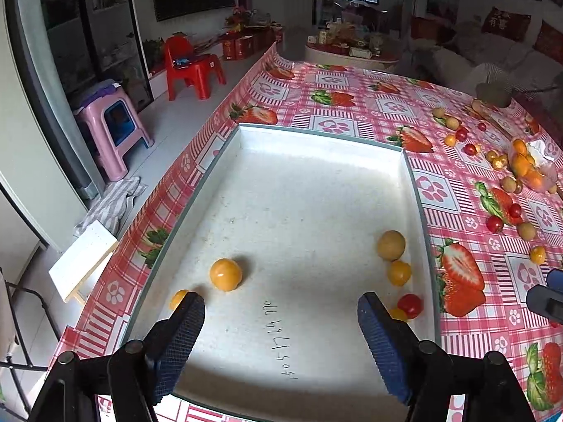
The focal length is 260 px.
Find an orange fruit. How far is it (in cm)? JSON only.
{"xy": [224, 273], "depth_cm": 18.3}
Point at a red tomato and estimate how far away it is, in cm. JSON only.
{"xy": [410, 303], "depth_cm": 17.3}
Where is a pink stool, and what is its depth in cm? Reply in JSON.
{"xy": [109, 104], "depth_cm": 95.9}
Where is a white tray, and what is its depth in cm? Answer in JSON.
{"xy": [299, 205], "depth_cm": 25.3}
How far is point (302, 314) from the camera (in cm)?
18.3
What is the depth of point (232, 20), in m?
2.61
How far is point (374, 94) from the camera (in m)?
0.47
